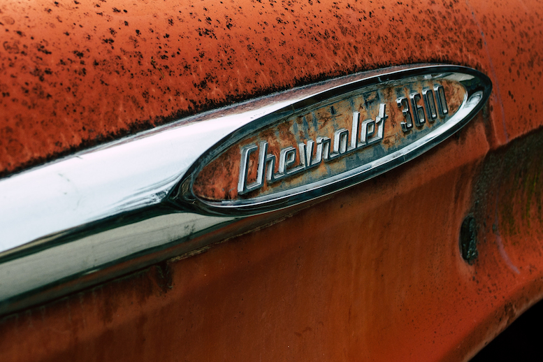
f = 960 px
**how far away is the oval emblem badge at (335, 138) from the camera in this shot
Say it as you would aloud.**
Sixty-four centimetres.

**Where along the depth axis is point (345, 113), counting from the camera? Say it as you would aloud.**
Sixty-four centimetres.

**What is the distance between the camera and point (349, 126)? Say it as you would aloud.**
Sixty-four centimetres.

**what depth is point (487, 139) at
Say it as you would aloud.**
Sixty-seven centimetres.

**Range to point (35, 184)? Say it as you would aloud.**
Sixty-one centimetres.

